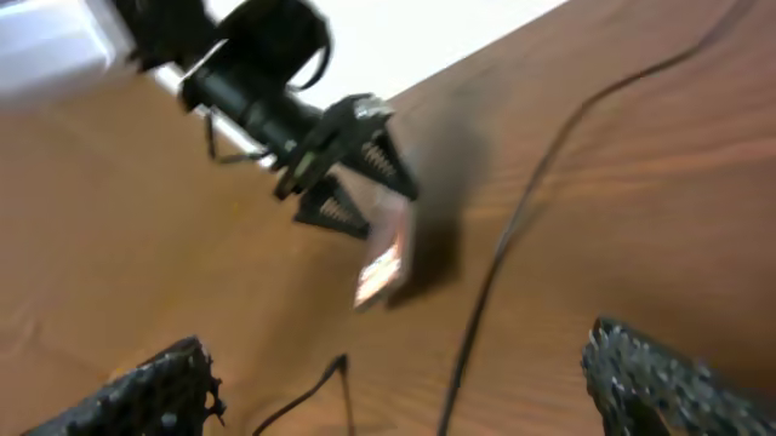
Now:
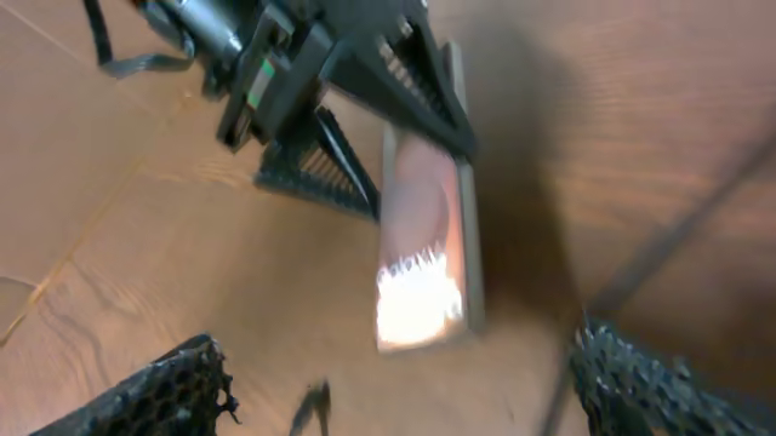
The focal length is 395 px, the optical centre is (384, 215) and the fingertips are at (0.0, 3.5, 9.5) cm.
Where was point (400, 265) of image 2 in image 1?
[373, 264]
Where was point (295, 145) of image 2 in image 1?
[319, 197]
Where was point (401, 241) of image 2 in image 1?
[375, 250]
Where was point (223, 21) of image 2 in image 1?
[285, 135]
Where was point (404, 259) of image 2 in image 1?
[375, 260]
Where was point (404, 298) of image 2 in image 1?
[371, 276]
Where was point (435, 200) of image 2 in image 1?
[395, 223]
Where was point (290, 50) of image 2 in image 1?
[320, 150]
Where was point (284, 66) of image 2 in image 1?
[316, 157]
